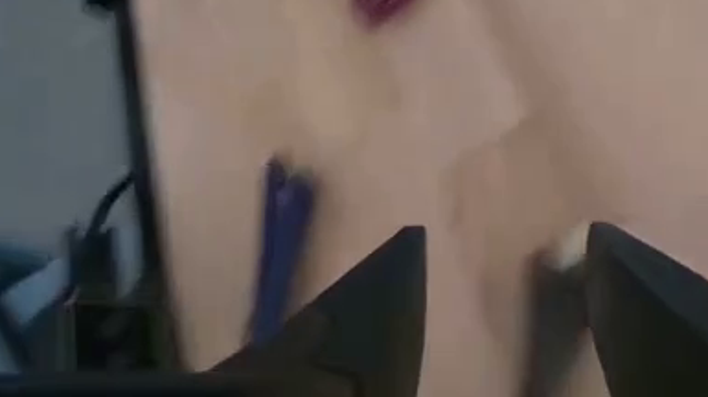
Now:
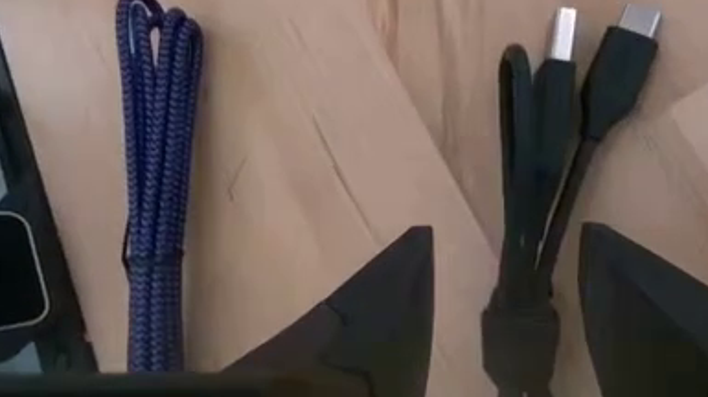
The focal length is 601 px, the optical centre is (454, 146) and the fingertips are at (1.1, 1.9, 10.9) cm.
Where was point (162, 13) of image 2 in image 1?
[285, 179]
